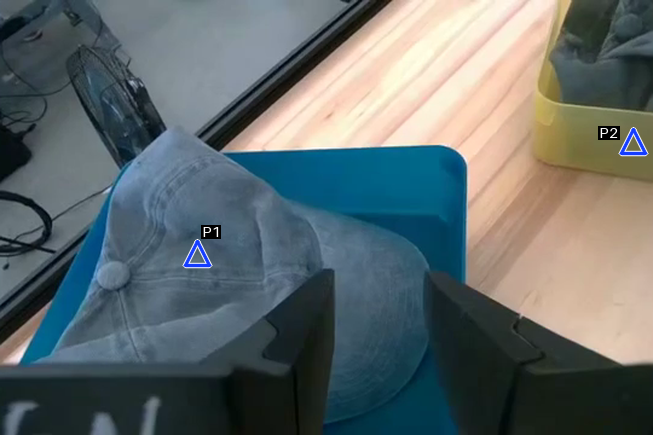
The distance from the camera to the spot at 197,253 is 229 millimeters.
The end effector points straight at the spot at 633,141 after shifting 165 millimeters right and 21 millimeters up.
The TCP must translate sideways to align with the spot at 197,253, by 97 millimeters left.
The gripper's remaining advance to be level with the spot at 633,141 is 143 millimeters.
